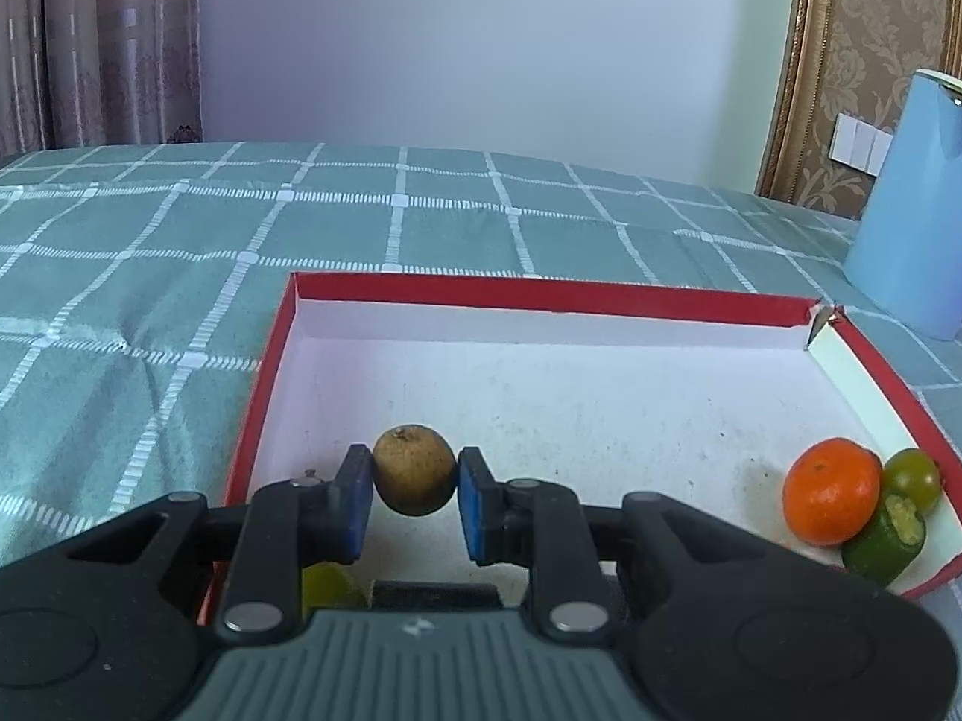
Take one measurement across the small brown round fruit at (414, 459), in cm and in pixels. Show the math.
Actual span ~ 2.2 cm
Edges: (414, 424), (414, 515)
Apparent span = 515 - 424 = 91 px
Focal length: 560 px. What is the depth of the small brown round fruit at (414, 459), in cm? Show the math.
Depth = focal length * actual span / apparent span = 560 * 2.2 / 91 = 13.5 cm
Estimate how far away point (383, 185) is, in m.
0.454
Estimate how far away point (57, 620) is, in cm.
5.1
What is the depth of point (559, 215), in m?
0.433
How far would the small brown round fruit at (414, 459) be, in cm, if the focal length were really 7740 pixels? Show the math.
Depth = focal length * actual span / apparent span = 7740 * 2.2 / 91 = 187.1 cm
